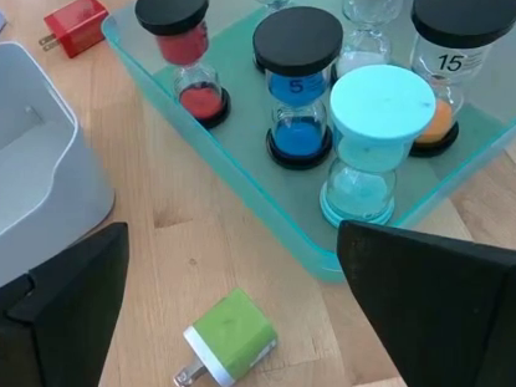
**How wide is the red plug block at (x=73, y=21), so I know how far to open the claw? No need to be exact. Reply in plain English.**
The real-world width of the red plug block at (x=73, y=21) is close to 6 cm.

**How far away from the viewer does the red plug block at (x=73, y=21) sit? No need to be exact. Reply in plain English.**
The distance between the lens and the red plug block at (x=73, y=21) is 39 cm.

